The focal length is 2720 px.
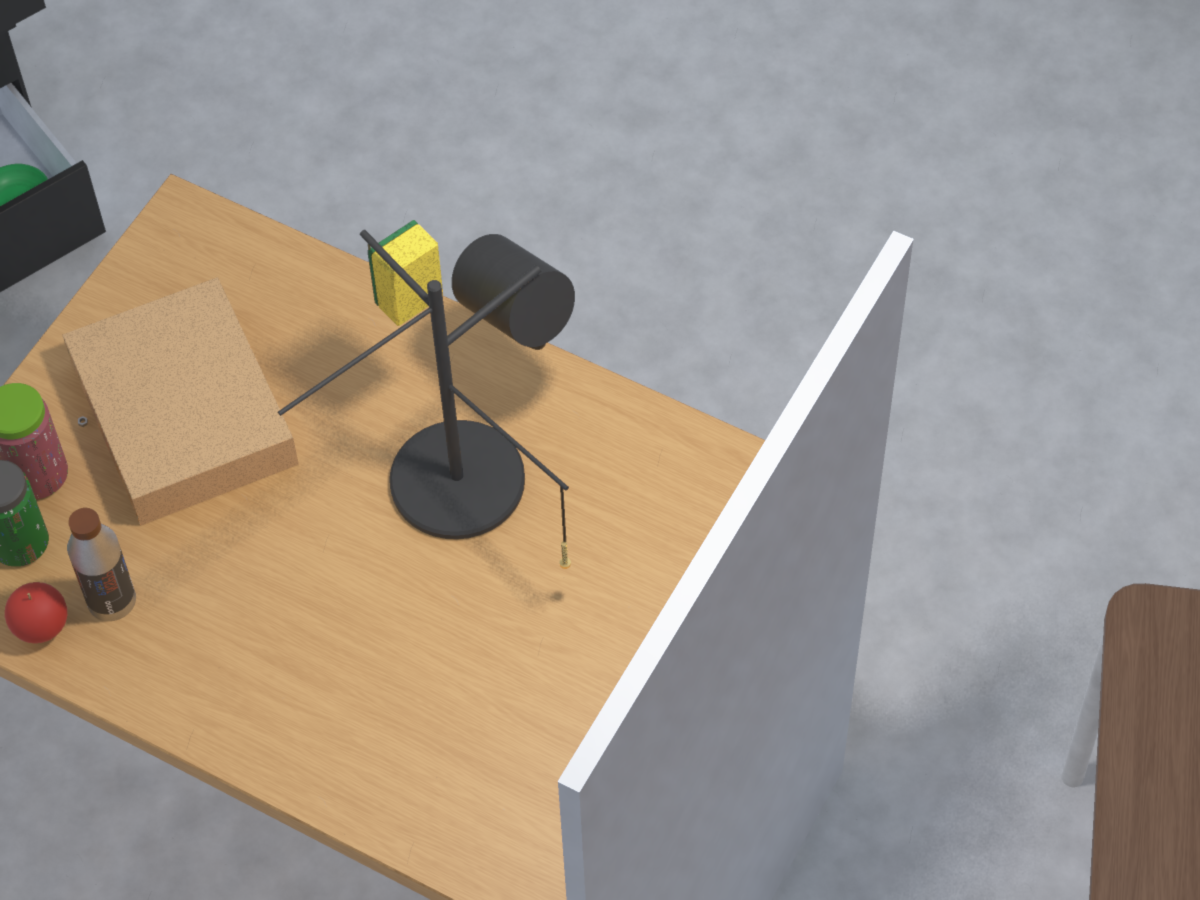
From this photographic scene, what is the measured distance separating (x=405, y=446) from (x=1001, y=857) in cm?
101.0

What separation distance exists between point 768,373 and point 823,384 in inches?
53.75

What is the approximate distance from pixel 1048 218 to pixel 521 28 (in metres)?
0.85

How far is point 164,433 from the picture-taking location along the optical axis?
2.83 m

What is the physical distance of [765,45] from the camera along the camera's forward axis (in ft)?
13.38

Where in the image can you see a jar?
[31,439]

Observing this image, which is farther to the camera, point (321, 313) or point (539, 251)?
point (539, 251)

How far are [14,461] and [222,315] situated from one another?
0.916 feet

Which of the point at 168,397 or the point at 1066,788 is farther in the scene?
the point at 1066,788

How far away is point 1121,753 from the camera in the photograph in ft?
9.66

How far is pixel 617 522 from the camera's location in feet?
9.27

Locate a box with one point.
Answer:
[180, 400]

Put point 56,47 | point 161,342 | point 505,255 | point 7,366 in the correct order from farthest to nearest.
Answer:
point 56,47 → point 7,366 → point 161,342 → point 505,255

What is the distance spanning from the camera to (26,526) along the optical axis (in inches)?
108.38

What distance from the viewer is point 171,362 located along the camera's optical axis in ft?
9.43

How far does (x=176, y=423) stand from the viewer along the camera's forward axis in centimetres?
283.5

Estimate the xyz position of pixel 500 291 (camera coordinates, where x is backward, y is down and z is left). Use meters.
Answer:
(-2.687, -0.157, 0.098)

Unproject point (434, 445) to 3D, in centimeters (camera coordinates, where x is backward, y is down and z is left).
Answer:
(-286.2, -0.5, 17.4)

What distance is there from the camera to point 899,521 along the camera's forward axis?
11.927 ft
